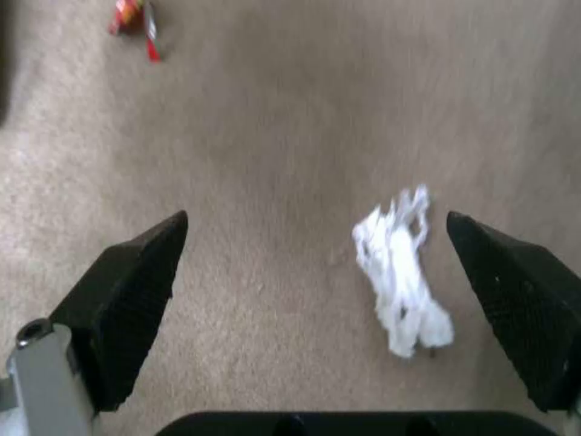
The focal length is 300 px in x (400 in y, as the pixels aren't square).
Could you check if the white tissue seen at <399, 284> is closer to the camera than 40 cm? Yep
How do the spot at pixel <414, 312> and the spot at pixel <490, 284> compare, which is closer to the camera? The spot at pixel <490, 284>
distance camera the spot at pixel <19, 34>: Approx. 41.8 cm
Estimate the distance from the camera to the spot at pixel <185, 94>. Approx. 34.2 cm
